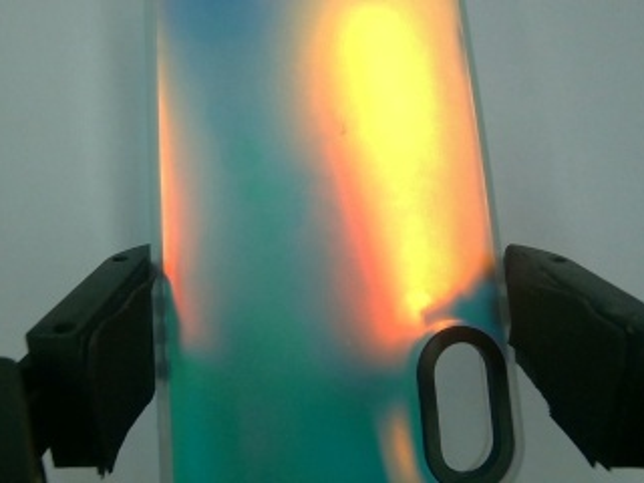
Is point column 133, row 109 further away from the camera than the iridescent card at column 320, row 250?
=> Yes.
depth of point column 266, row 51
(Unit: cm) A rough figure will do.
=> Point column 266, row 51 sits about 9 cm away.
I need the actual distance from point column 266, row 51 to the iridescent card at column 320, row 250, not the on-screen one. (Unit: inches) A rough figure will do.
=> Around 2 in.
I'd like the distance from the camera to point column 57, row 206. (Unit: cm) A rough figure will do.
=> I'd say 12 cm.
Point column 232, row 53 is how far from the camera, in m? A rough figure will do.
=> Looks like 0.09 m.
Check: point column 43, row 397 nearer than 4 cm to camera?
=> No.
